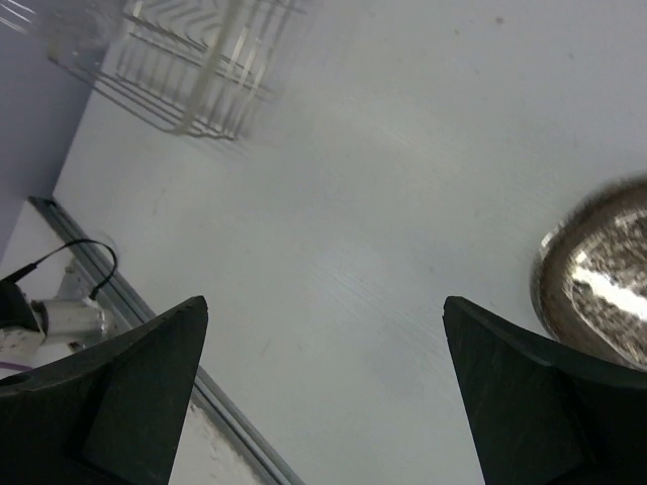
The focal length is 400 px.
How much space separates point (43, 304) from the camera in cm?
53.6

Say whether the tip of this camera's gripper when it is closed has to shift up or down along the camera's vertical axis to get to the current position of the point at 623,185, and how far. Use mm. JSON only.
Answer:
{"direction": "up", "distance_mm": 65}

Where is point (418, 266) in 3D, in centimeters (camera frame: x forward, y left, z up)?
(37.4, -8.4, -2.0)

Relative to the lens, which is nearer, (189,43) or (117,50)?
(189,43)

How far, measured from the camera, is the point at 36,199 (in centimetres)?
72.2

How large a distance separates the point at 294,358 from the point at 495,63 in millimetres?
351

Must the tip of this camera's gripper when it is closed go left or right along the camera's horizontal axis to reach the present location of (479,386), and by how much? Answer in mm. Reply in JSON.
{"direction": "right", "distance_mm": 46}

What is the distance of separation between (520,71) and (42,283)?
77.2 centimetres

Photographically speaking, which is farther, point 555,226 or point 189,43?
point 189,43

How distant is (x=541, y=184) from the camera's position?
12.92 inches

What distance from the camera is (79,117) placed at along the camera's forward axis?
0.70 m

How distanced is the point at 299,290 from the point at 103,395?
35.6cm

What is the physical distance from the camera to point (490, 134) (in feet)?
1.15

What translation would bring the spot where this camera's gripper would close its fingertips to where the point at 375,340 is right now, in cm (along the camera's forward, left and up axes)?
(24.2, -4.8, -7.0)

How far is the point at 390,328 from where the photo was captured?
0.38 meters

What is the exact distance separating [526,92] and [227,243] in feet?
1.17

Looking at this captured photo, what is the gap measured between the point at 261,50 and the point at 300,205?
0.677ft

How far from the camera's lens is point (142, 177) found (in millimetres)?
582

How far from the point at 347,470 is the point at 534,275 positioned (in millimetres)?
261

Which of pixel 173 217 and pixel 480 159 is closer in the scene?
pixel 480 159

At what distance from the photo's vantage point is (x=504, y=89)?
346mm

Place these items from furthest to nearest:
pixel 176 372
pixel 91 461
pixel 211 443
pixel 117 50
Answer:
pixel 117 50 → pixel 211 443 → pixel 176 372 → pixel 91 461

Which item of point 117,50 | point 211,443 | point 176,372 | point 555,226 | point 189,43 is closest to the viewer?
point 176,372

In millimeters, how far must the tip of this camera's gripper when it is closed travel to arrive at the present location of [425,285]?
240

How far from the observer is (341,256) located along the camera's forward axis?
0.41 m

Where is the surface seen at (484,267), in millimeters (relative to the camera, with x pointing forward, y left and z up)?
(346, -136, -19)

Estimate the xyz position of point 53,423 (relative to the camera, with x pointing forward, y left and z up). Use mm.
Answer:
(66, 46, -30)
